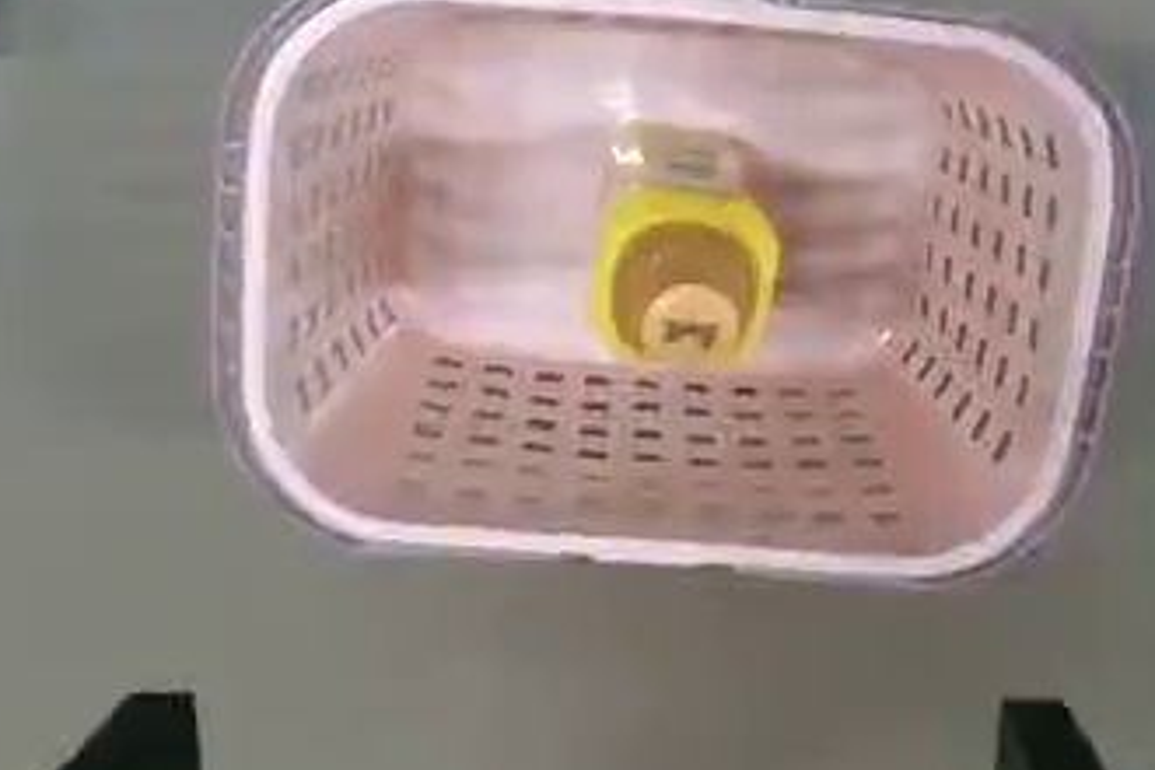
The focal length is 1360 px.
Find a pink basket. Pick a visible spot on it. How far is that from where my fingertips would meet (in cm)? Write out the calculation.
Where the fingertips would meet: pixel (606, 719), depth ≈ 15.6 cm
Pink basket: pixel (418, 383), depth ≈ 57.6 cm
Ahead = object depth - fingertip depth = 57.6 - 15.6 = 42.0 cm
Right of the fingertips ≈ -10.2 cm
Down from the fingertips ≈ -0.6 cm
Total distance = sqrt(ahead^2 + right^2 + down^2) = sqrt(42.0^2 + (-10.2)^2 + (-0.6)^2) = 43.2 cm
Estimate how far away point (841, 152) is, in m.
0.610
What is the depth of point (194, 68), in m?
0.596
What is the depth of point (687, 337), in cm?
40.5
